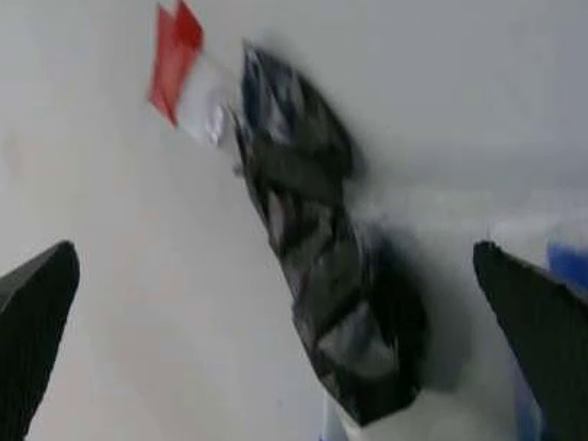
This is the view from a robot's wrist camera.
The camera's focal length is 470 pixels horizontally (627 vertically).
need distance the point at 317,132 to the point at 321,408
(Unit: cm) Answer in JSON.
Answer:
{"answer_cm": 13.4}
need distance the point at 118,411 to the point at 41,147
(Unit: cm) Answer in JSON.
Answer:
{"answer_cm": 22.9}
need distance the point at 267,258 to the point at 221,405
(Unit: cm) Answer in JSON.
Answer:
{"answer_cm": 13.1}
What's the camera's distance to the point at 321,408 (cm)? Answer in JSON.
Answer:
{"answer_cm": 28.2}
How far is the point at 266,200 from me, looking through this camera (cm)? Answer in JSON.
Answer:
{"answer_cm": 22.1}
